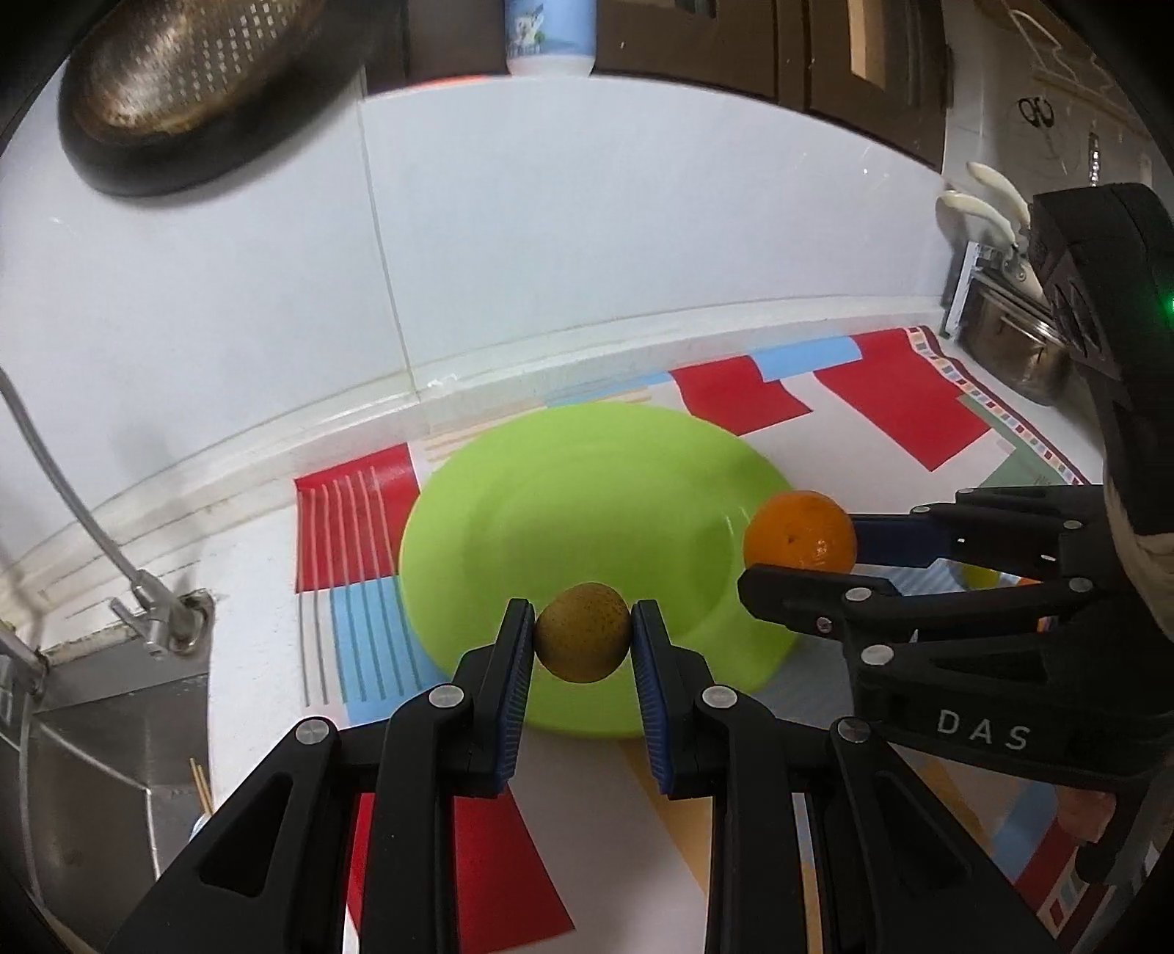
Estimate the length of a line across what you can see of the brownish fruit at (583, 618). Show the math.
Real span ≈ 2.6 cm
Edges: (583, 583), (583, 683)
Span in the image = 683 - 583 = 100 px
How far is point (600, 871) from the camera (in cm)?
12.8
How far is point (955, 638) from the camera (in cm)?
7.3
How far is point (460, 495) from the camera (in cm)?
25.3
